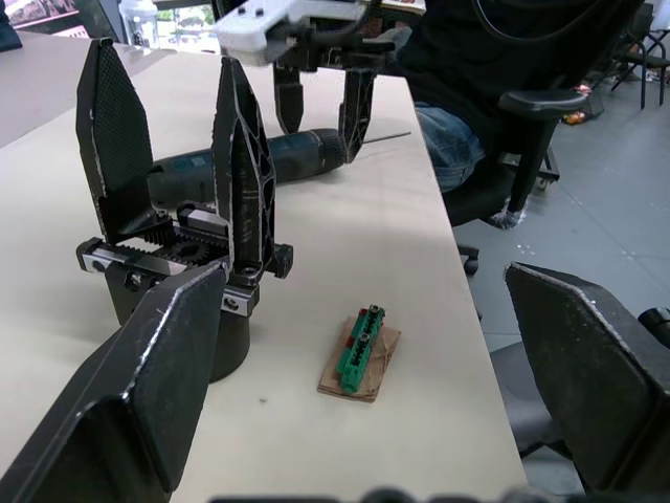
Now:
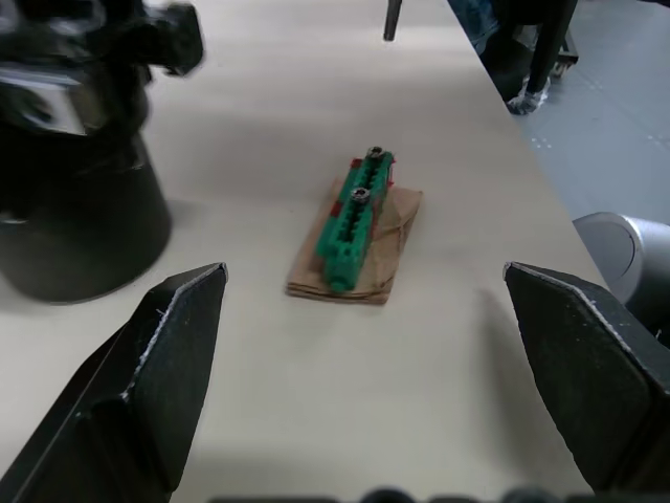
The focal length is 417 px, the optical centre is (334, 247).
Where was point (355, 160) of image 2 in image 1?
[362, 310]
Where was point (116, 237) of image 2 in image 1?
[230, 351]
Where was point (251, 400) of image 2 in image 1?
[300, 450]
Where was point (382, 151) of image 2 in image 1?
[378, 308]
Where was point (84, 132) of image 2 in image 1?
[246, 314]
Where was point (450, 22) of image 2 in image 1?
[433, 194]
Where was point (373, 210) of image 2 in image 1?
[370, 346]
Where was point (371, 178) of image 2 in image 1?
[370, 325]
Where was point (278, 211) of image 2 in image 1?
[314, 337]
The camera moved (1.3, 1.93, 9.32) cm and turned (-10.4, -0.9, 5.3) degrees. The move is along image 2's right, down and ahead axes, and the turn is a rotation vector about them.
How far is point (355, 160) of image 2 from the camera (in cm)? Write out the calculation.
Same point in image 1: (362, 310)
Lens distortion: small
Corrected for the turn = (362, 310) rotated by (10.4, 0.9, -5.3) degrees = (370, 231)
Disparity in y = 231 - 160 = 71 px
Pixels from centre = 231 - 247 = -16 px
Depth = (focal length * move down - pixels from centre * move ahead) / disparity = (417 * 1.93 - (-16) * 9.32) / 71 = (804.81 - (-149.12)) / 71 = 953.93 / 71 = 13.4 cm
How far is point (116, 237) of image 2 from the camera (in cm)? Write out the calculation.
Same point in image 1: (230, 351)
Lens distortion: small
Corrected for the turn = (230, 351) rotated by (10.4, 0.9, -5.3) degrees = (246, 282)
Disparity in x = 246 - 116 = 130 px
Pixels from centre = 246 - 334 = -88 px
Depth = (focal length * move right - pixels from centre * move ahead) / disparity = (417 * 1.3 - (-88) * 9.32) / 130 = (542.1 - (-820.16)) / 130 = 1362.26 / 130 = 10.5 cm
